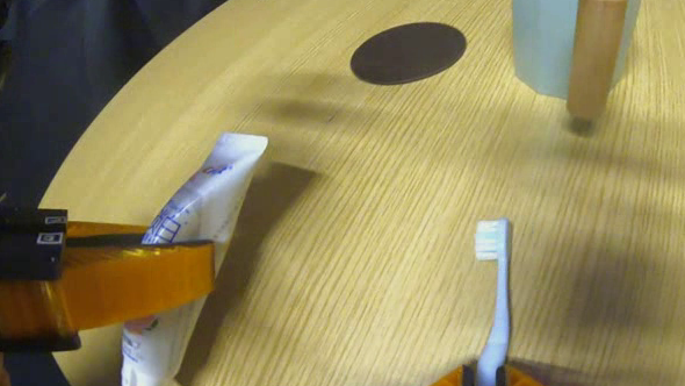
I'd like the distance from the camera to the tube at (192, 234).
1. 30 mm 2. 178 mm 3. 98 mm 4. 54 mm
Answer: 2
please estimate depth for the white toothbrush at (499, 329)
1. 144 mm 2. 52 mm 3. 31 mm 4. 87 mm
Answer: 1
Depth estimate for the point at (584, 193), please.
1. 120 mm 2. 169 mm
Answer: 2
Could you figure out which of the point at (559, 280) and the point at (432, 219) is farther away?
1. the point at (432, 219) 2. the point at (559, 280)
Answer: 1
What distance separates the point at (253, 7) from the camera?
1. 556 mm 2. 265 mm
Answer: 1
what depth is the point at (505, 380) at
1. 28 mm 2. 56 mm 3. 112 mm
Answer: 3
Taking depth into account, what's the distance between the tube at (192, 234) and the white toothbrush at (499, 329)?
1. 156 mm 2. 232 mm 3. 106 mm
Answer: 1
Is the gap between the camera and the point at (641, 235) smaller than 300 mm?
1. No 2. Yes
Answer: 2
